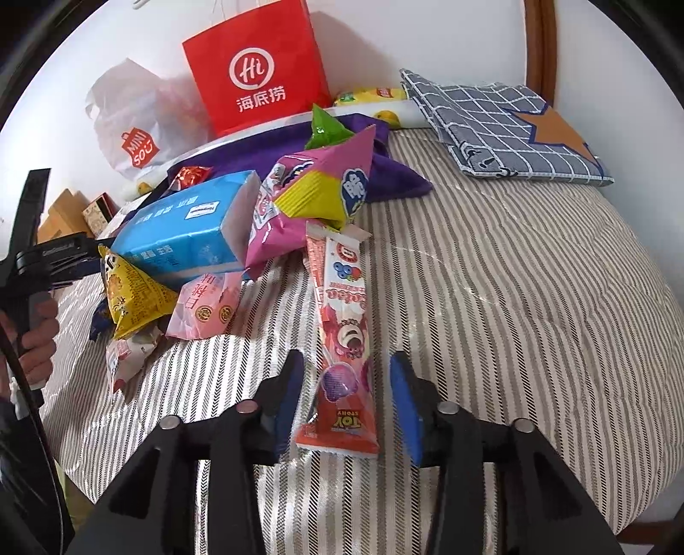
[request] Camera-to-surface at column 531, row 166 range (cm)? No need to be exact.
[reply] 21 centimetres
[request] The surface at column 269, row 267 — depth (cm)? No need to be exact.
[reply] 20 centimetres
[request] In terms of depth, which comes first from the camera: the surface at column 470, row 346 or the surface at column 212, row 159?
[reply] The surface at column 470, row 346
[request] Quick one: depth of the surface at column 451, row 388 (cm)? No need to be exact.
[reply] 12 centimetres
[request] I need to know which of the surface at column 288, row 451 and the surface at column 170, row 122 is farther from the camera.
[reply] The surface at column 170, row 122
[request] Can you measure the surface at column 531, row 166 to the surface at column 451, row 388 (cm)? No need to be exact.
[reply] 25 centimetres
